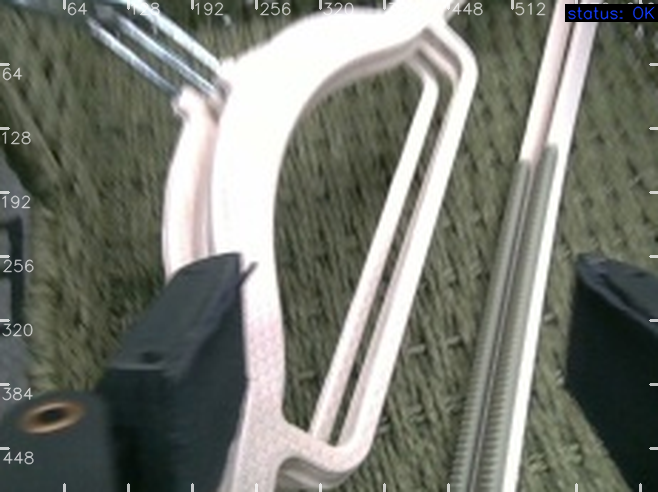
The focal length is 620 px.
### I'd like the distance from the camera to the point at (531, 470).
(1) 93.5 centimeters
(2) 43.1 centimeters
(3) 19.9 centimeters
(3) 19.9 centimeters

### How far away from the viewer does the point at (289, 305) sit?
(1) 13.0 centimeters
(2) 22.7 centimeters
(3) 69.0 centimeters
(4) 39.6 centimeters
(2) 22.7 centimeters

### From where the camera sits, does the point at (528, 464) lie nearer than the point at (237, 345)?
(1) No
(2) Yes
(1) No

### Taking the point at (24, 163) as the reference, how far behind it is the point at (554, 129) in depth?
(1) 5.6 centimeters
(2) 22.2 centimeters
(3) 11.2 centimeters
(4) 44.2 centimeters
(3) 11.2 centimeters

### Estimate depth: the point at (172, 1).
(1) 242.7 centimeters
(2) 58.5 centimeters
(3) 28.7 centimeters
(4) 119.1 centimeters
(3) 28.7 centimeters

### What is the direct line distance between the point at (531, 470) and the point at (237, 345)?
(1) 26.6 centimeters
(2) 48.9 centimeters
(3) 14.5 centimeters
(3) 14.5 centimeters

